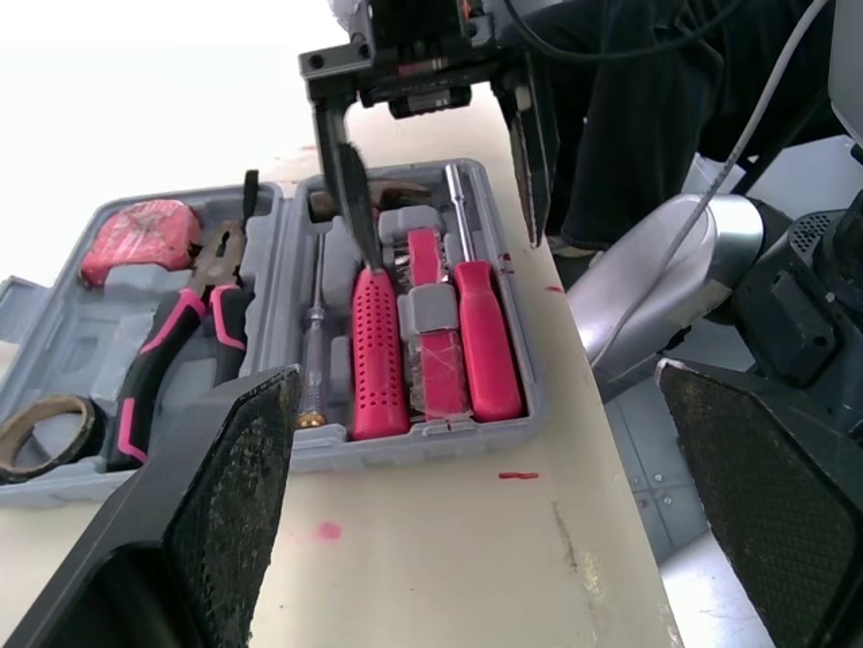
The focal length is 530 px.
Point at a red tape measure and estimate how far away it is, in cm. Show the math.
Pixel: (134, 242)
Edges: (86, 251), (199, 227)
Size in the image = √((199 - 86)² + (251 - 227)²) = 116 px
Actual size ≈ 6.3 cm
Depth = focal length × actual size / size in the image = 530 × 6.3 / 116 = 28.8 cm
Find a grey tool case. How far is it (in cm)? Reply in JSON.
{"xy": [417, 436], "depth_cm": 21.0}
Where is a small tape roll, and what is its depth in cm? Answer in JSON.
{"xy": [42, 439], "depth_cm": 22.5}
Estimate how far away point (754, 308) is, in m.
0.34
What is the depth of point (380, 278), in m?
0.27
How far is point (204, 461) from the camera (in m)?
0.06
